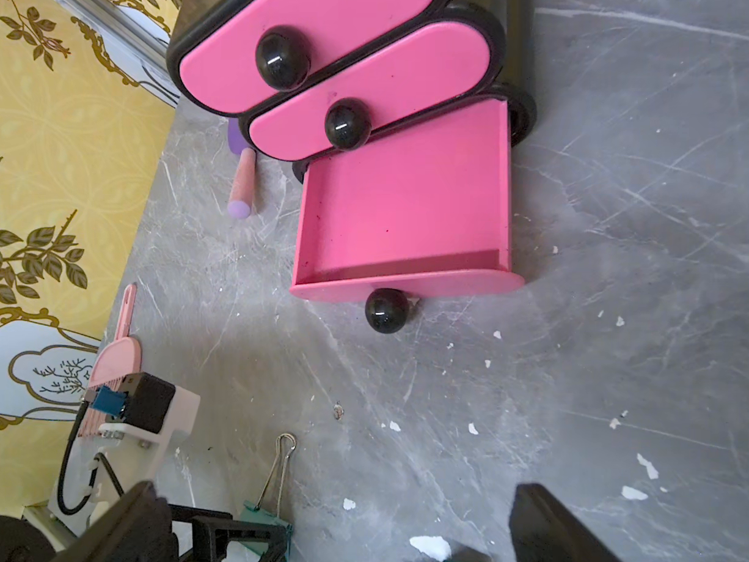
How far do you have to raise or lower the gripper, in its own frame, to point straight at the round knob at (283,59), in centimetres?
up 8
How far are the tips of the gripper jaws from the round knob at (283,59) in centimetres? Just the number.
20
